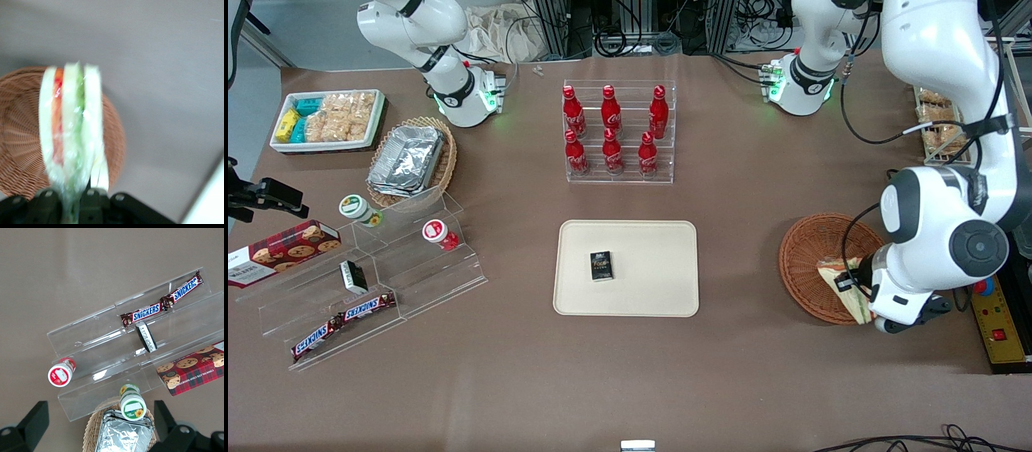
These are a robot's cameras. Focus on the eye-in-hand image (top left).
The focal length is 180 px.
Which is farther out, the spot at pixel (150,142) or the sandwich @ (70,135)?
spot at pixel (150,142)
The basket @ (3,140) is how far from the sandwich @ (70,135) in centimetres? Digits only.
31.6
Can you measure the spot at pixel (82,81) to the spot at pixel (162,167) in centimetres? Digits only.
32.7
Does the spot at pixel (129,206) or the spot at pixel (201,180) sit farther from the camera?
spot at pixel (201,180)
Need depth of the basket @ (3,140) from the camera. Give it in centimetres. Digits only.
36.9
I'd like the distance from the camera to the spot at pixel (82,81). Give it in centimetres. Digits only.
13.8
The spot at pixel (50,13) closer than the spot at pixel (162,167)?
yes
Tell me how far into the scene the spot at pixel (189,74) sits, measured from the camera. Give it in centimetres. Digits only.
35.2
